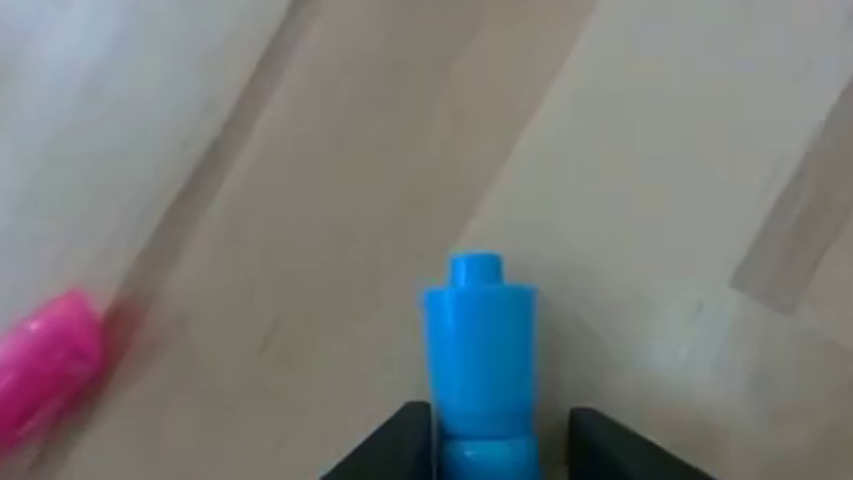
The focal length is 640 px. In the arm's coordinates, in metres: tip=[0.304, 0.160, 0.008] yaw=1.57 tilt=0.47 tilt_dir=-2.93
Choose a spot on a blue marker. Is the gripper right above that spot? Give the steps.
Blue marker: pixel (476, 357)
Spot straight below the gripper: (508, 433)
Offset right in the image ≈ -0.004 m
Offset up in the image ≈ 0.012 m
Image right, in the arm's axes = (cos(yaw), sin(yaw)) = (cos(1.57), sin(1.57)) = (0.001, 1.000)
Image up, in the arm's axes = (-sin(yaw), cos(yaw)) = (-1.000, 0.001)
Move = offset right * image right + offset up * image up = -0.004 * (0.001, 1.000) + 0.012 * (-1.000, 0.001) = (-0.012, -0.004) m
Target = tip + move = (0.304, 0.160) + (-0.012, -0.004) = (0.292, 0.156) m
Length of the move = sqrt((-0.012)^2 + (-0.004)^2) = 0.013 m
Lined up (within 0.02 m)? 0.013 < 0.02, so yes
